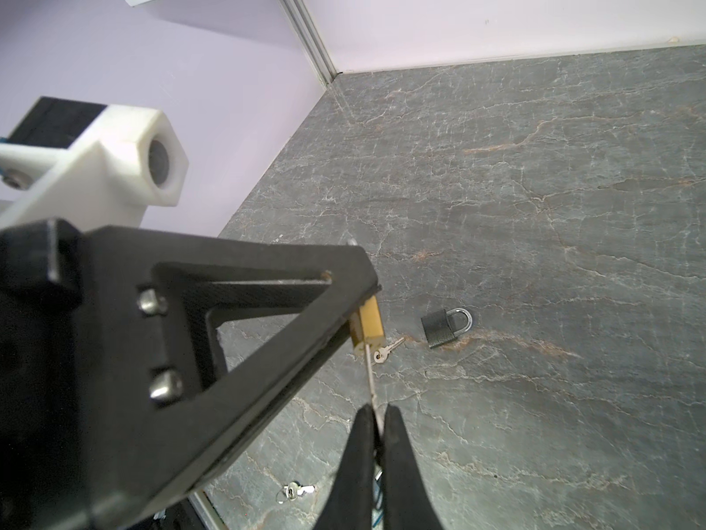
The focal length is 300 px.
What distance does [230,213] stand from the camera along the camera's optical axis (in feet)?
2.169

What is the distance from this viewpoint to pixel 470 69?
49.6 cm

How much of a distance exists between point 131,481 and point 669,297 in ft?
1.181

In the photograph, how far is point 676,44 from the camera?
0.338 metres

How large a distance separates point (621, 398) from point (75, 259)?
33.3cm

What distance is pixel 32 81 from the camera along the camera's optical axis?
0.425 metres

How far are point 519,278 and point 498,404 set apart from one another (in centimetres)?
12.0

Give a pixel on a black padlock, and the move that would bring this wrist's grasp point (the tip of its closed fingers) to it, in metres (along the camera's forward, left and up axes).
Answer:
(445,328), offset (0.206, -0.089, -0.013)

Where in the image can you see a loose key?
(385, 351)

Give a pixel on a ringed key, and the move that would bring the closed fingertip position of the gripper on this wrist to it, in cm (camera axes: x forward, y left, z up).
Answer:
(298, 490), offset (21.5, 6.0, -16.5)

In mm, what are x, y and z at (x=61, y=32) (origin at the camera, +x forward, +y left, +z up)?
(430, 398, 299)

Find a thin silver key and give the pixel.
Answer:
[371, 376]

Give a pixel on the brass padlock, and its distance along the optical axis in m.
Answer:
(369, 326), 0.100 m

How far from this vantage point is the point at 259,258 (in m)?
0.098

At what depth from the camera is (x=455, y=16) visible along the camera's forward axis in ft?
1.600

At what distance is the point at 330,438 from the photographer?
320 millimetres

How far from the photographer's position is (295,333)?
0.292 ft

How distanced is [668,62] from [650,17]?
0.072 metres

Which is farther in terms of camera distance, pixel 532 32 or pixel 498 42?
pixel 498 42

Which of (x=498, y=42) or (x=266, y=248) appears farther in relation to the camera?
(x=498, y=42)

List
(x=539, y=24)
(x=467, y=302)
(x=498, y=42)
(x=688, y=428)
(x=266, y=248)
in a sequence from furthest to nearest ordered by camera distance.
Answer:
1. (x=498, y=42)
2. (x=539, y=24)
3. (x=467, y=302)
4. (x=688, y=428)
5. (x=266, y=248)

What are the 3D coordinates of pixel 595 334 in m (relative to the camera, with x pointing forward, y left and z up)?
(0.250, -0.215, -0.057)
